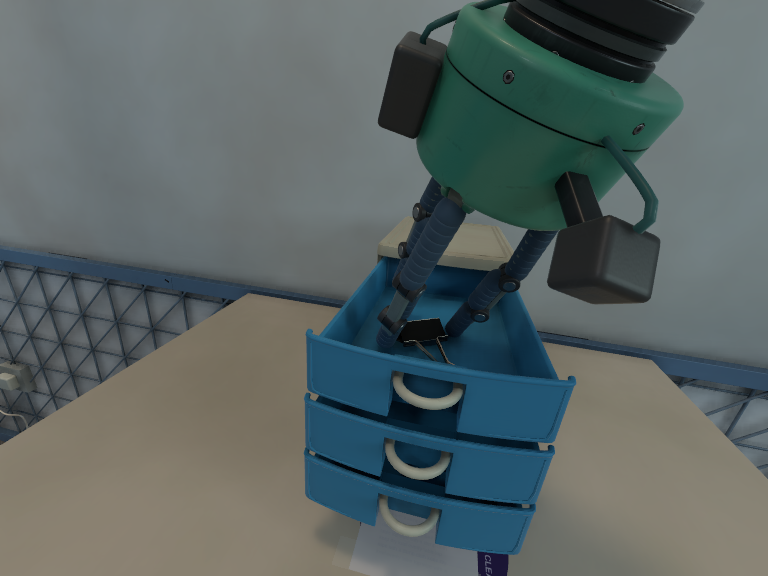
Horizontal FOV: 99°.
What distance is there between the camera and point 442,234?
168 millimetres

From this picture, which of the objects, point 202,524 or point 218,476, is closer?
point 202,524

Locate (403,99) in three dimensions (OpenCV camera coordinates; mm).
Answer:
(9, -87, 152)

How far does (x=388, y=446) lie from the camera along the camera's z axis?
205mm

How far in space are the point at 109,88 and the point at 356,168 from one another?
0.528 meters

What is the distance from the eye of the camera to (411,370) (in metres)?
0.189

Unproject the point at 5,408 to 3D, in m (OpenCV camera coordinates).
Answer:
(-1.312, 0.418, 1.136)

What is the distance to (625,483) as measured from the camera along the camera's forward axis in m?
0.346

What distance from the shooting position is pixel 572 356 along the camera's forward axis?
22.72 inches

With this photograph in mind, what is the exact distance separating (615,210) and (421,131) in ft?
1.719

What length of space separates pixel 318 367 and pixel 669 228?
61.7cm

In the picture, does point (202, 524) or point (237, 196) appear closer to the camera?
point (202, 524)

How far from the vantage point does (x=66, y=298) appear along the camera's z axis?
34.71 inches

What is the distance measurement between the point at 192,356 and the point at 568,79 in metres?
0.549

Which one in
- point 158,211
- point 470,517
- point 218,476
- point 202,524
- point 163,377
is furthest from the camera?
point 158,211

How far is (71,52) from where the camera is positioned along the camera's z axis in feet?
2.108

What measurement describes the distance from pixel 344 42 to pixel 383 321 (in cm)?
52.7

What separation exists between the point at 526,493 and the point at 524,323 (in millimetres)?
118

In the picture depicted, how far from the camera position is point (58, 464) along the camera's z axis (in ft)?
1.044

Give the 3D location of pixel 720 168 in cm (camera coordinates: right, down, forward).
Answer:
(50.4, -17.9, 49.1)

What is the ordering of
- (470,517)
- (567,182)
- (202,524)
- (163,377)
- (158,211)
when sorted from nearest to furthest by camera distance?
(567,182) < (470,517) < (202,524) < (163,377) < (158,211)

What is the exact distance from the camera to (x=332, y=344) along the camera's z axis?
199mm

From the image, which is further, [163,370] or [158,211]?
[158,211]
